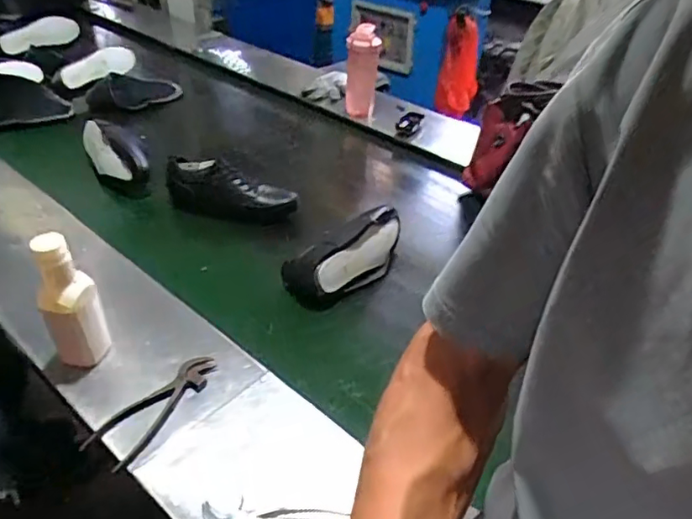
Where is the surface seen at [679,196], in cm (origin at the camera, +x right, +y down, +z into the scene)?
(14.4, -2.7, 24.5)

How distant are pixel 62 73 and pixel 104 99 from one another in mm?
134

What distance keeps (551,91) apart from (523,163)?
3.457ft

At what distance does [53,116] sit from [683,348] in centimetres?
168.2

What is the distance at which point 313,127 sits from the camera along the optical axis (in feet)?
4.74

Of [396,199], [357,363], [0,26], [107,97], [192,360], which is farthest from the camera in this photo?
[0,26]

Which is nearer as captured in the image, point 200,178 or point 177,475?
point 177,475

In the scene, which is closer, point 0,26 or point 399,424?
point 399,424

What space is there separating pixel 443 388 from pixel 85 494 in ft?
2.94

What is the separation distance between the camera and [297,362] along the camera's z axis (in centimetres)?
91.6

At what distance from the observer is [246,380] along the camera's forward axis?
81.6cm

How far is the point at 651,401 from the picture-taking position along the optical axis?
10.28 inches

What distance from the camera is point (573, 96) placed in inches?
11.22

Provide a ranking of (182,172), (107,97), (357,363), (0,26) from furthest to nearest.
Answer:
(0,26) → (107,97) → (182,172) → (357,363)

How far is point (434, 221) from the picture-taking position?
1317mm

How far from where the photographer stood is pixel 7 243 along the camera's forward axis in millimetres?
1057

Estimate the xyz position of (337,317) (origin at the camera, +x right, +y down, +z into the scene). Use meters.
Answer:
(-0.015, 0.101, 0.983)

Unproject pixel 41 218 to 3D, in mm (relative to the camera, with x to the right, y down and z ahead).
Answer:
(-589, -79, 1099)

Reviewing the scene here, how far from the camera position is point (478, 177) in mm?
1322

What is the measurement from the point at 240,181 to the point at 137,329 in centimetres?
42.5

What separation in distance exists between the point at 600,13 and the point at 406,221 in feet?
3.74

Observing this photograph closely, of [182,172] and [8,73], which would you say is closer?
[182,172]

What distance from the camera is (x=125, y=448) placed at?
72.3 cm
